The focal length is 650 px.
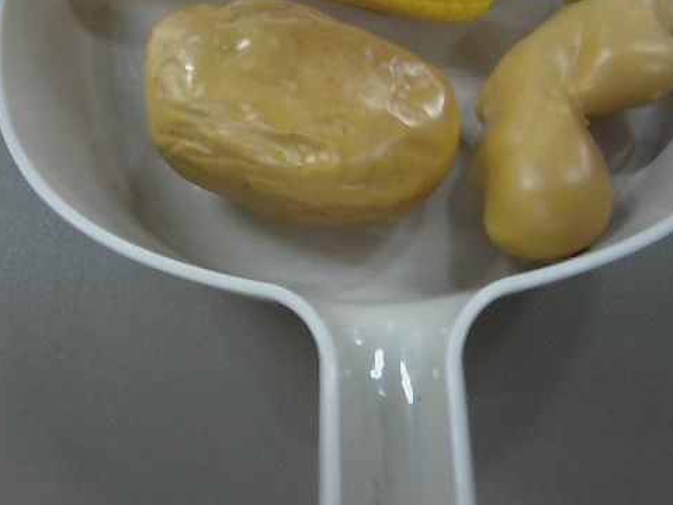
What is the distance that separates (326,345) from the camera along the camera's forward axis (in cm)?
14.8

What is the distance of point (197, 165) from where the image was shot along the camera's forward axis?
18.6cm

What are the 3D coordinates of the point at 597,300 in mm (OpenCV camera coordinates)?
(94, 17, 235)

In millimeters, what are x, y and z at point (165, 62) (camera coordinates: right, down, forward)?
(-49, -54, 186)

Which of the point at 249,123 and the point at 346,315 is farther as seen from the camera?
the point at 249,123

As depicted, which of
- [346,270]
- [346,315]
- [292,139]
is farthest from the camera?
[346,270]

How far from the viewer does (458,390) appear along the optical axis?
0.483 ft

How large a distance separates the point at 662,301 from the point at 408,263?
95mm

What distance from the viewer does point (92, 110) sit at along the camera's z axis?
9.07 inches

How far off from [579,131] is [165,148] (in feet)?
0.393

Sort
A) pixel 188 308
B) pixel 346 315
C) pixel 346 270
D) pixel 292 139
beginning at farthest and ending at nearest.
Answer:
pixel 188 308 → pixel 346 270 → pixel 292 139 → pixel 346 315

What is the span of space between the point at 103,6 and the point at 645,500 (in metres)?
0.256

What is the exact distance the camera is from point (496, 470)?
0.219 meters

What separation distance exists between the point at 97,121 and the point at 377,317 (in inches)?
5.31

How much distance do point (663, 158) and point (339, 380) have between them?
13.8cm

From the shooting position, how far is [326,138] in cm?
17.8

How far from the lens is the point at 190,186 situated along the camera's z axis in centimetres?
23.0

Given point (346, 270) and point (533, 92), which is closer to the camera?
point (533, 92)

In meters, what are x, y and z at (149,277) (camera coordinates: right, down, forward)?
(-0.071, 0.010, 0.248)

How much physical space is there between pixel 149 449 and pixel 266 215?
9.6 cm

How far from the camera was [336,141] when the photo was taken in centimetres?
17.8

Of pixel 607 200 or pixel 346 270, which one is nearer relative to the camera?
pixel 607 200

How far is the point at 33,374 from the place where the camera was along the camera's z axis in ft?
0.783
